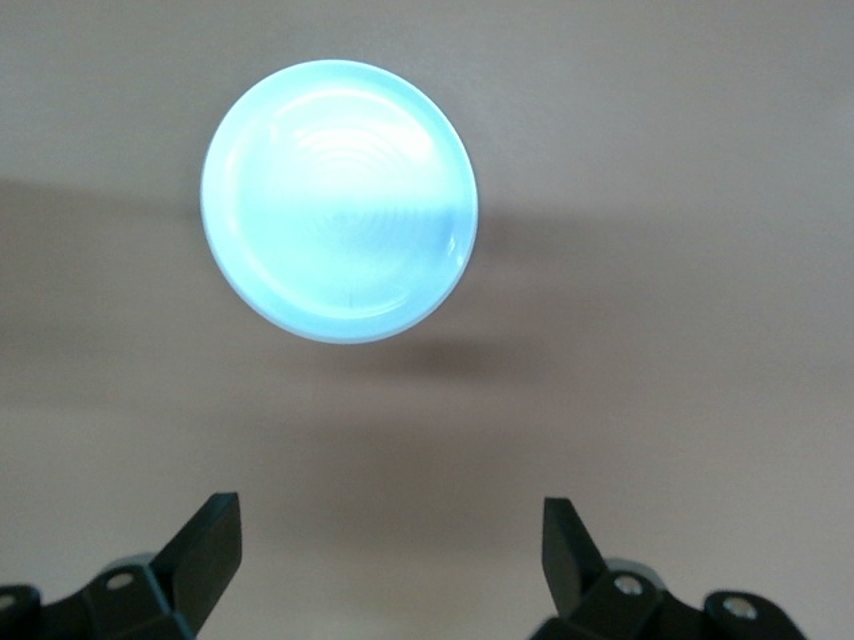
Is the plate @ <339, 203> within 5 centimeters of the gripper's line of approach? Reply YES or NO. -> NO
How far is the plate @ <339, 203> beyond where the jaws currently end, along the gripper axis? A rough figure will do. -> The plate @ <339, 203> is 22 centimeters ahead.
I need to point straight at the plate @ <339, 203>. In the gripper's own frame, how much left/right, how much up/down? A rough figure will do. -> Move the gripper 5 centimeters left and 12 centimeters up.
